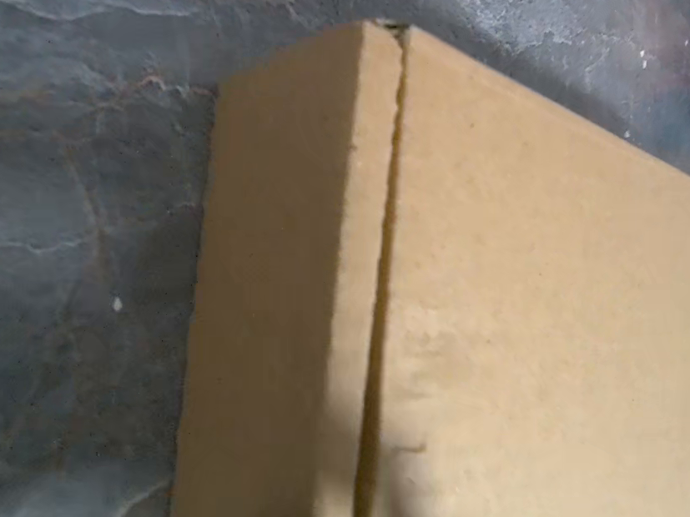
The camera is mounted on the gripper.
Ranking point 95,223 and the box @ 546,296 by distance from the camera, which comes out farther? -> The box @ 546,296.
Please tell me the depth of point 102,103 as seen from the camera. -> 4.3 inches.
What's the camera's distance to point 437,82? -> 4.2 inches.
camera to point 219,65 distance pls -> 5.0 inches.
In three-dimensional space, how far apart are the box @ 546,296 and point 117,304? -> 3.8 inches.
